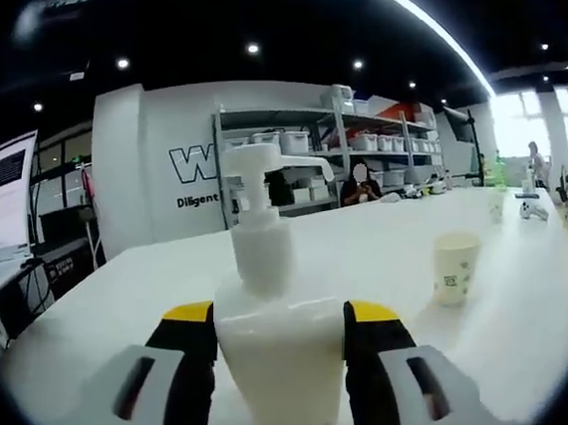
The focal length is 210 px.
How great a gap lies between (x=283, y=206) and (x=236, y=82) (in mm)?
2073

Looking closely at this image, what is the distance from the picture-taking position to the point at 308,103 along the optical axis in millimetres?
3242

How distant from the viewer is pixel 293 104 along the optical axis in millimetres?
3138

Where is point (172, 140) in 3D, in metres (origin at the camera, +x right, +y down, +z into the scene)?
(-1.530, -0.989, 2.502)

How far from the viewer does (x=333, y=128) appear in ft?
10.902

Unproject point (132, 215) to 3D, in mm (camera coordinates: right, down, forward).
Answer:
(-1890, 38, 2132)

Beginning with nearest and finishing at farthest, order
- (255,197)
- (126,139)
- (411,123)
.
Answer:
(255,197) → (126,139) → (411,123)

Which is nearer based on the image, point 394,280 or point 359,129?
point 394,280

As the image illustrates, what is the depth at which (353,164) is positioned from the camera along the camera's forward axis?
8.610 ft

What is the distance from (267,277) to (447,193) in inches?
61.88

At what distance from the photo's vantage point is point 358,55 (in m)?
2.677

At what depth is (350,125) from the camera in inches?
129.02

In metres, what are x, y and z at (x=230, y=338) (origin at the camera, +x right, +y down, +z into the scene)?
(-0.024, 0.058, 0.083)

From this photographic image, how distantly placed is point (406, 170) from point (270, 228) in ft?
12.564

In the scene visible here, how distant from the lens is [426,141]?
11.112 ft

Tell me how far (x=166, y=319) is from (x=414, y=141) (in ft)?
14.068

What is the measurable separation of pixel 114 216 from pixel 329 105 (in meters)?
3.507

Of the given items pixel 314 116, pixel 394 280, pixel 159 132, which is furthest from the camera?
pixel 314 116

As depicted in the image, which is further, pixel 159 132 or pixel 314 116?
pixel 314 116

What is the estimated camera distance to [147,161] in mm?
2378

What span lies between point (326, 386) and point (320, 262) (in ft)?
1.222

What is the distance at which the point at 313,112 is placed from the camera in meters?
2.663

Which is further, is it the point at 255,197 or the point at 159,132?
the point at 159,132
